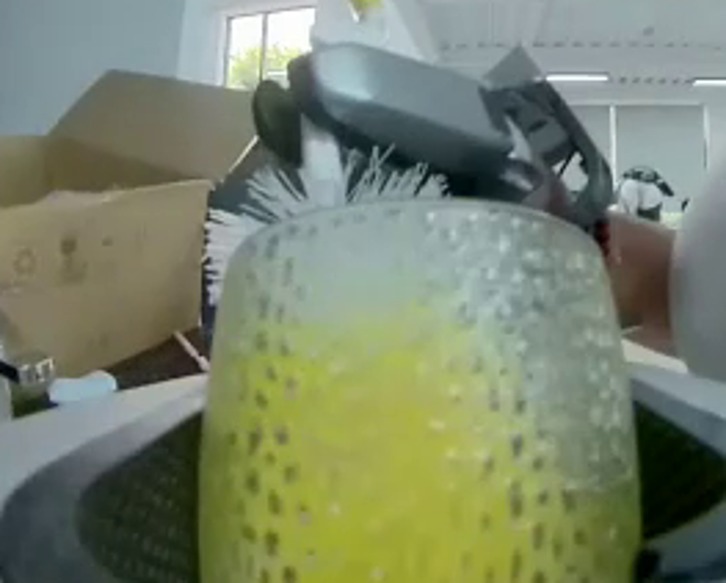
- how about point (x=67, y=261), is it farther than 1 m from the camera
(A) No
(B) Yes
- A
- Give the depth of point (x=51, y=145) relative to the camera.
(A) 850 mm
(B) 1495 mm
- A
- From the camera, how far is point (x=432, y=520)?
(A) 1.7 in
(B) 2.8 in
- B
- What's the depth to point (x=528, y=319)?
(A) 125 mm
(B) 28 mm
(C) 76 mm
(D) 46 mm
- C
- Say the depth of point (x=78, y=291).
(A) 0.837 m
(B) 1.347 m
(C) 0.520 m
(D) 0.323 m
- C
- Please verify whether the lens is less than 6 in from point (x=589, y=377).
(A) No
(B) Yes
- B
